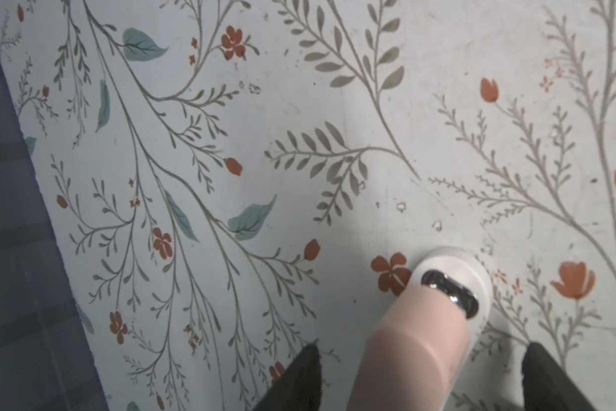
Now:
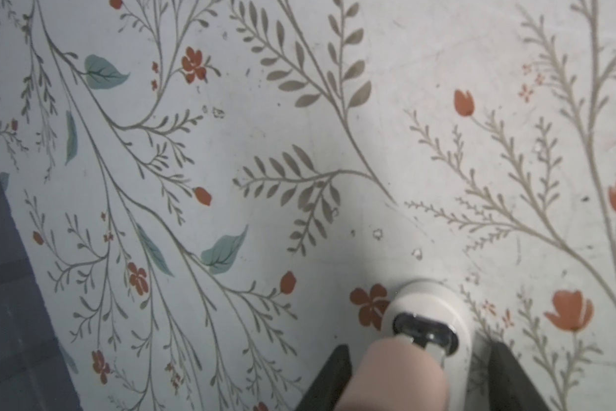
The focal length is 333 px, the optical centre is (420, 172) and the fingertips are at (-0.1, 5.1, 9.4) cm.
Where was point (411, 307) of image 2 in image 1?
[441, 267]
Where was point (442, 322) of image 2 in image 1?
[466, 286]
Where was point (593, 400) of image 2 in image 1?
[590, 361]
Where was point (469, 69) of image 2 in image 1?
[495, 60]
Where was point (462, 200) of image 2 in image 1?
[482, 178]
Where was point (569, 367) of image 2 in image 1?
[570, 331]
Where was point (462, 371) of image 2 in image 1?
[475, 331]
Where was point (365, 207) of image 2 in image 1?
[390, 181]
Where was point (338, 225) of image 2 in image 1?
[364, 197]
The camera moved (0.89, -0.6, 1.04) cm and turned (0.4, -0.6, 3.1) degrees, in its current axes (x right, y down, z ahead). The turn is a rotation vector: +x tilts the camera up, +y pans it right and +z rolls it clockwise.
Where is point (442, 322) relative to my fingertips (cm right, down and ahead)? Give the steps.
Same point in image 1: (466, 286)
Lens distortion: small
Without the rotation = (466, 286) rotated by (-0.4, 0.6, -3.1) degrees = (476, 286)
Shift in y = 286 - 322 = -36 px
Pixels from centre = 286 - 172 = 114 px
Depth = (focal length · move down - pixels from centre · move ahead) / shift = (333 · (-0.6) - 114 · 1.04) / (-36) = (-199.8 - 118.56) / (-36) = -318.36 / (-36) = 8.8 cm
Right of the camera ≈ 0.6 cm
Down from the camera ≈ 3.7 cm
From the fingertips = (right, down, depth) - fingertips = (0.6, 3.7, 8.8) - (-0.1, 5.1, 9.4) = (0.7, -1.4, -0.6) cm
Between the fingers? maybe
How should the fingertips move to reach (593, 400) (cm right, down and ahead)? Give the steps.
Same point in image 1: (590, 361)
Lens distortion: small
Without the rotation = (590, 361) rotated by (-0.4, 0.6, -3.1) degrees = (605, 355)
Shift in y = 355 - 400 = -45 px
Pixels from centre = 355 - 172 = 183 px
Depth = (focal length · move down - pixels from centre · move ahead) / shift = (333 · (-0.6) - 183 · 1.04) / (-45) = (-199.8 - 190.32) / (-45) = -390.12 / (-45) = 8.7 cm
Right of the camera ≈ 4.5 cm
Down from the camera ≈ 5.5 cm
From the fingertips = (right, down, depth) - fingertips = (4.5, 5.5, 8.7) - (-0.1, 5.1, 9.4) = (4.6, 0.4, -0.7) cm
Between the fingers? maybe
